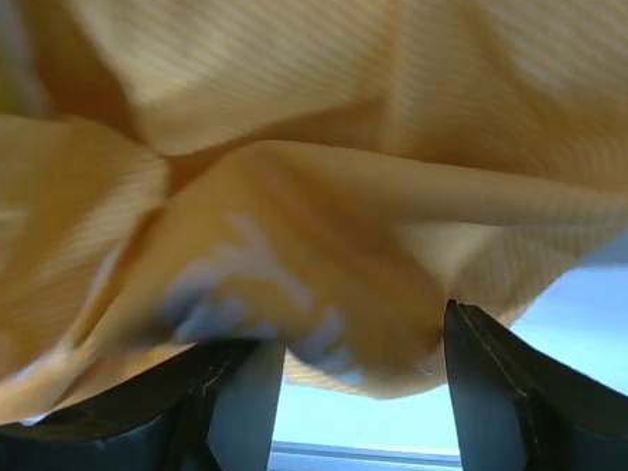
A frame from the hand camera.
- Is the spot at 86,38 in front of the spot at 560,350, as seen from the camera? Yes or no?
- Yes
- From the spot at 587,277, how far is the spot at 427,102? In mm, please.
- 69 mm
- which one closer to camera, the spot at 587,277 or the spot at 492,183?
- The spot at 492,183
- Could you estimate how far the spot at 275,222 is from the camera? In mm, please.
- 126 mm
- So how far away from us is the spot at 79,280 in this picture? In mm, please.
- 139 mm
